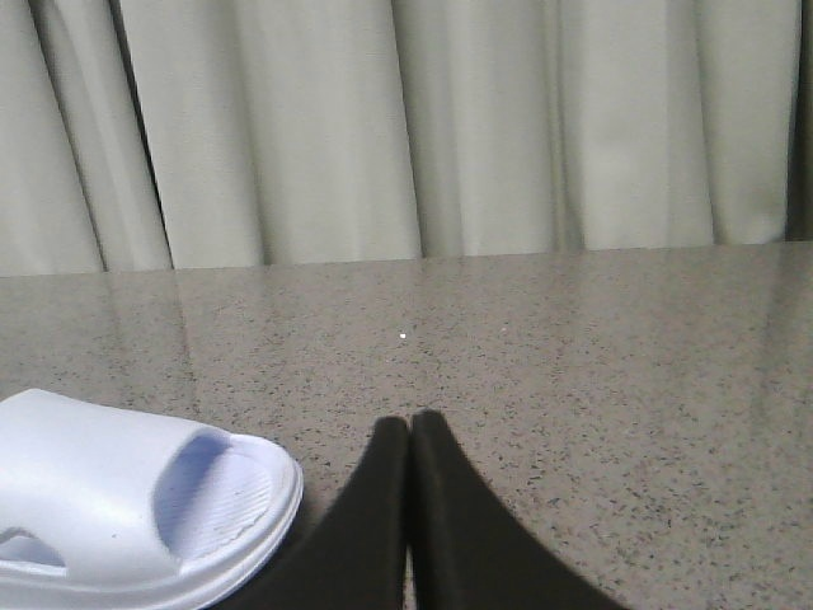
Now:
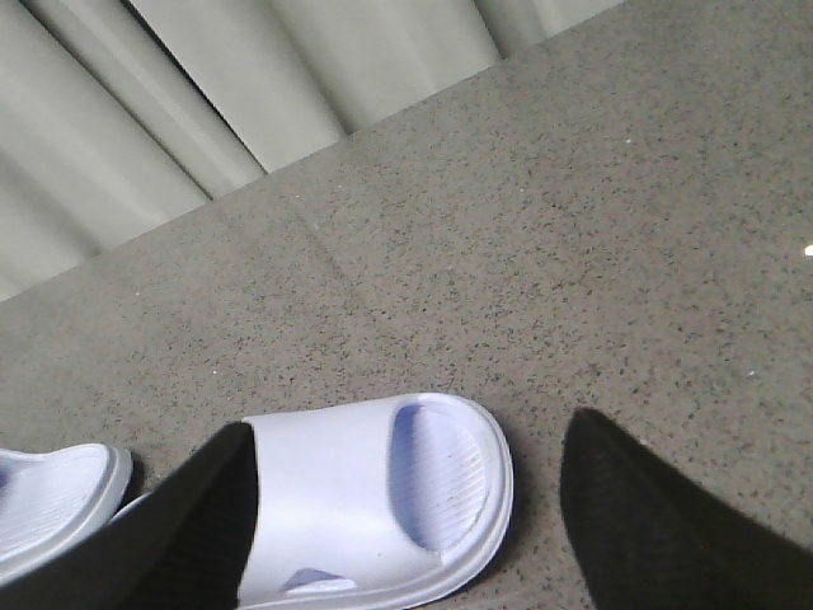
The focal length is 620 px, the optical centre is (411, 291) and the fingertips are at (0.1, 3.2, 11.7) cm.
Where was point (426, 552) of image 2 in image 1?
[167, 552]
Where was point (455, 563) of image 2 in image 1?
[193, 577]
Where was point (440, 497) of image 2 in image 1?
[209, 527]
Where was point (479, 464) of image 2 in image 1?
[265, 497]
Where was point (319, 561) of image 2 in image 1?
[41, 522]
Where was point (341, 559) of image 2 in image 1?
[68, 527]
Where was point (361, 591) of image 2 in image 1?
[70, 584]
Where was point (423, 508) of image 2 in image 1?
[186, 532]
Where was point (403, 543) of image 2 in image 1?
[147, 532]
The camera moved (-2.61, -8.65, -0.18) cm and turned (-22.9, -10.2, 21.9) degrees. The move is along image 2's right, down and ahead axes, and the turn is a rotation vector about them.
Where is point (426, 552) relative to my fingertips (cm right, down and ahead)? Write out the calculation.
In image 1: (167, 552)
Lens distortion: small
With the camera's turn undone = (167, 552) rotated by (22.9, 10.2, -21.9) degrees = (357, 332)
Parallax in y = 332 - 552 = -220 px
Pixels from centre = 332 - 291 = 41 px
Depth = (focal length × move down - pixels from centre × move ahead) / parallax = (620 × (-8.65) - 41 × (-0.18)) / (-220) = (-5363 - (-7.38)) / (-220) = -5355.62 / (-220) = 24.3 cm
Right of the camera = (x - centre x) × depth / focal length = (426 - 411) × 24.3 / 620 = 0.6 cm
Down from the camera = (y - centre y) × depth / focal length = (552 - 291) × 24.3 / 620 = 10.2 cm
Offset = (right, down, depth) - fingertips = (0.6, 10.2, 24.3) - (0.1, 3.2, 11.7) = (0.5, 7.0, 12.6) cm
Would the fingertips close on that exact spot? no
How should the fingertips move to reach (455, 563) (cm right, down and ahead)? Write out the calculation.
In image 1: (193, 577)
Lens distortion: small
With the camera's turn undone = (193, 577) rotated by (22.9, 10.2, -21.9) degrees = (387, 343)
Parallax in y = 343 - 563 = -220 px
Pixels from centre = 343 - 291 = 52 px
Depth = (focal length × move down - pixels from centre × move ahead) / parallax = (620 × (-8.65) - 52 × (-0.18)) / (-220) = (-5363 - (-9.36)) / (-220) = -5353.64 / (-220) = 24.3 cm
Right of the camera = (x - centre x) × depth / focal length = (455 - 411) × 24.3 / 620 = 1.7 cm
Down from the camera = (y - centre y) × depth / focal length = (563 - 291) × 24.3 / 620 = 10.7 cm
Offset = (right, down, depth) - fingertips = (1.7, 10.7, 24.3) - (0.1, 3.2, 11.7) = (1.6, 7.5, 12.6) cm
Would the fingertips close on that exact spot? no
